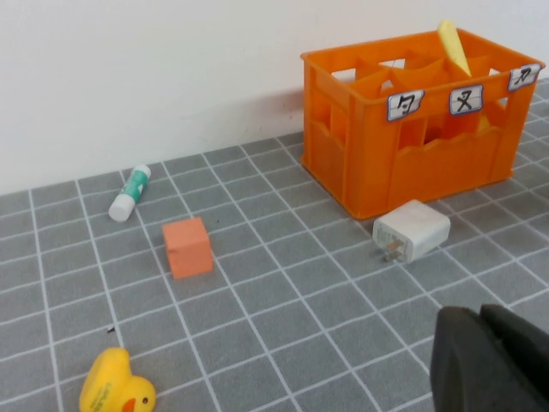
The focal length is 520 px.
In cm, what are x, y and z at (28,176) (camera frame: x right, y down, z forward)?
(-28.1, -4.2, 60.5)

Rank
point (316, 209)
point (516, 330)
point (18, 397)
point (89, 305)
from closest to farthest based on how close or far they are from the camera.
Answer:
point (516, 330) → point (18, 397) → point (89, 305) → point (316, 209)

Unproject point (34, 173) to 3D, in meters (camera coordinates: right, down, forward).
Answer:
(-0.275, -0.046, 0.607)

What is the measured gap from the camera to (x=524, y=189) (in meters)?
0.594

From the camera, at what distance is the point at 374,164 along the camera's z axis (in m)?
0.519

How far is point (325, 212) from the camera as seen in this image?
56.3 centimetres

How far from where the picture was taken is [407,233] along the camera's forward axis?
1.615ft

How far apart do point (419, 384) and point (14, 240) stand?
41.4cm

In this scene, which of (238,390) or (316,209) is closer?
(238,390)

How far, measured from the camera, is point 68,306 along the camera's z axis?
0.460 metres

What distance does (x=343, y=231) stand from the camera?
1.763 feet

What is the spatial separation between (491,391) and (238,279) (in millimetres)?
412

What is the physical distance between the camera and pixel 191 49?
1.941 ft

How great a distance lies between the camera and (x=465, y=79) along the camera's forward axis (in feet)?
1.805

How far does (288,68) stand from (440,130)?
0.206 metres

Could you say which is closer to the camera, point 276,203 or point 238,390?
point 238,390

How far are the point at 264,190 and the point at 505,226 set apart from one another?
0.853 feet

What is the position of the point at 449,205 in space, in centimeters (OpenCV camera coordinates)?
(19.7, -0.8, 57.3)

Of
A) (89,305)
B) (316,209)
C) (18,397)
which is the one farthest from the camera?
(316,209)

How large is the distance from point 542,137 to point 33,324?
2.096ft

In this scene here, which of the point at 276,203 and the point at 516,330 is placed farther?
the point at 276,203

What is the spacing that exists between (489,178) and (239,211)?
28.8 centimetres

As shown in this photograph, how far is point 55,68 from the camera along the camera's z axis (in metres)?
0.550
